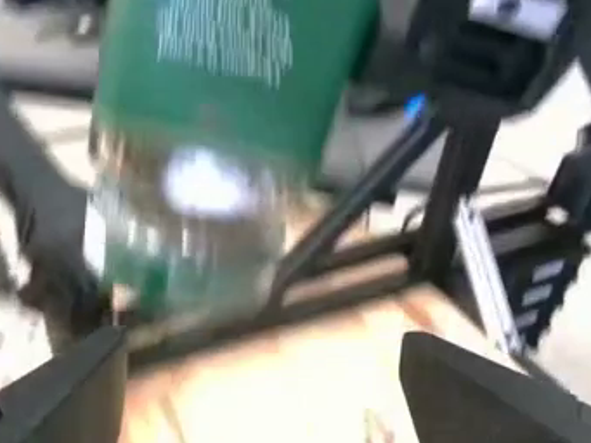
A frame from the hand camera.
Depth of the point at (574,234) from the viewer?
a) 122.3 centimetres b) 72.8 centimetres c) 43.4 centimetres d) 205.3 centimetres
b

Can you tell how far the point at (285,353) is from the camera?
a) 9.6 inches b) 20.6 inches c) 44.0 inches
b

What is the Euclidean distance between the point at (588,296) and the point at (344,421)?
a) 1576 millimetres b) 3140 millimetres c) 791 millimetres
a

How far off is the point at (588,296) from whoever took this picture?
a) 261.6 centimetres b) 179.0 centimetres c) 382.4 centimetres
b

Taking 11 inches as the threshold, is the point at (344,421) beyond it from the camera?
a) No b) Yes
b

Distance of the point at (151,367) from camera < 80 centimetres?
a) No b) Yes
b

